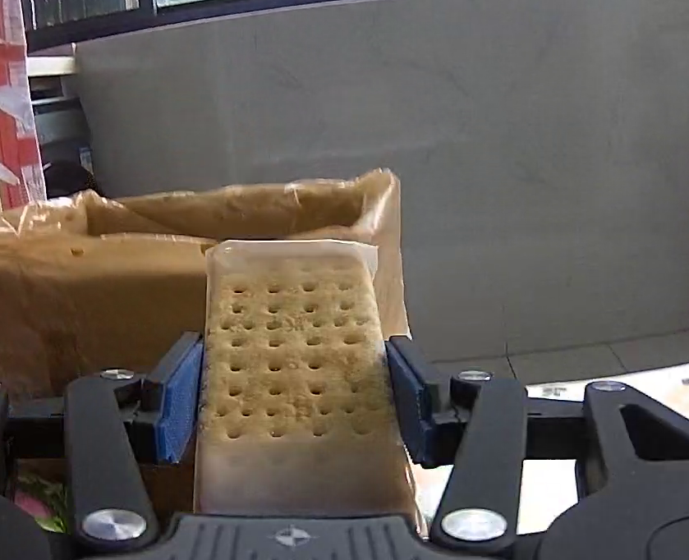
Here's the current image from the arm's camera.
more remote of the open box at 167,281 and pixel 530,191:
pixel 530,191
lens-to-pixel 567,152 distance (centimeters):
149
depth to pixel 160,2 (centimeters):
156
deeper object, pixel 623,283 vs the cracker pack at 298,379:
pixel 623,283
closer to camera (pixel 193,324 vs pixel 419,117):
pixel 193,324
measured distance the cracker pack at 298,379 to the open box at 167,281 (centimeters):
20
